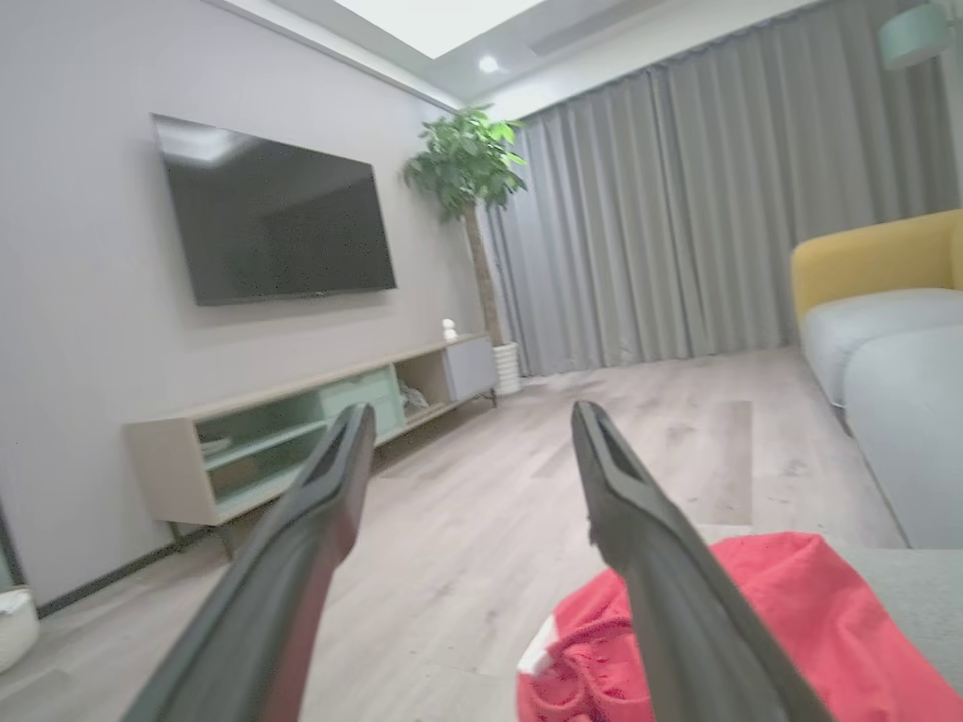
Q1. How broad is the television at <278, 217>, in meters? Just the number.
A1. 0.739

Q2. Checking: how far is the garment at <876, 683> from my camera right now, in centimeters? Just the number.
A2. 21.9

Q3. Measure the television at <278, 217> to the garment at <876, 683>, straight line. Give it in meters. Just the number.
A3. 2.480

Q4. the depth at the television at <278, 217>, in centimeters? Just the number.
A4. 225.2

